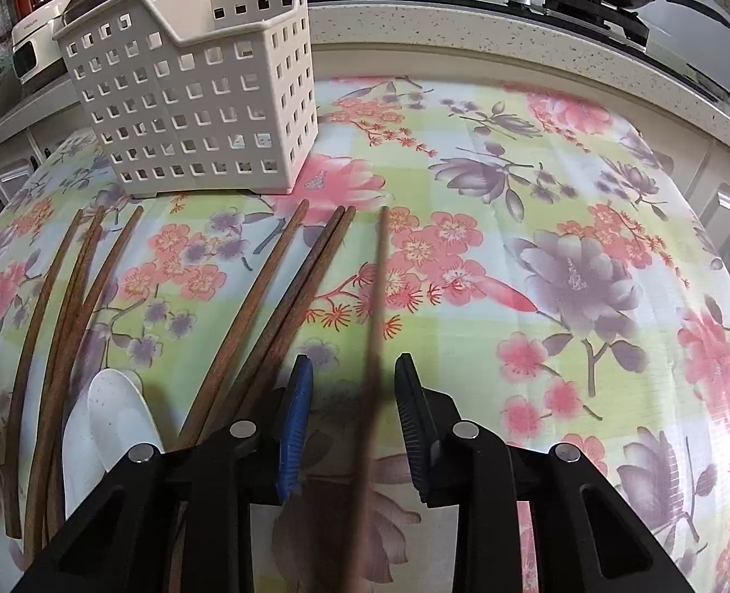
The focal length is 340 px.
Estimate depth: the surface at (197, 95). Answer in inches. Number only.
5.6
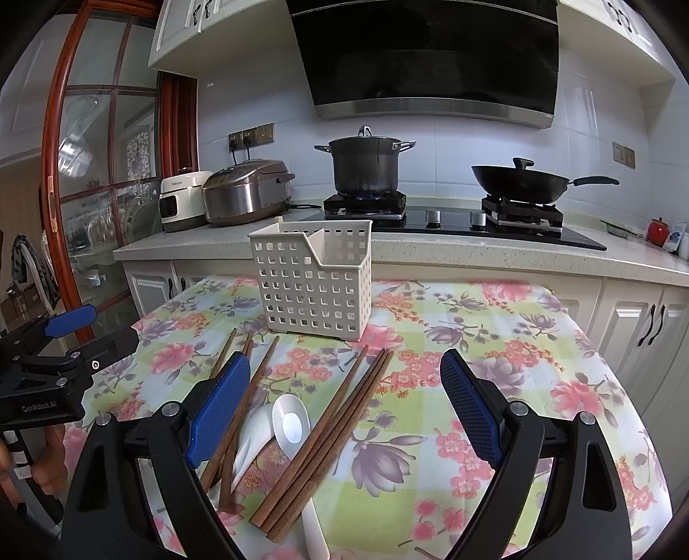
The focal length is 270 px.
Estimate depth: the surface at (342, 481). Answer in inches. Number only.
6.6
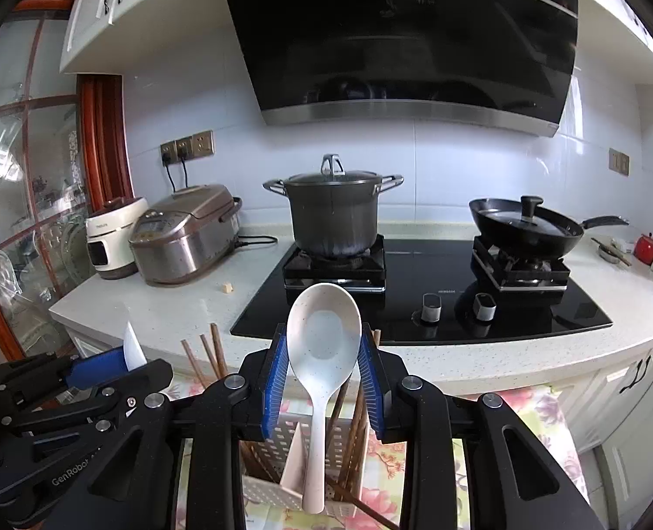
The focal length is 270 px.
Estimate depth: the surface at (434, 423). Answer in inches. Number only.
2.4
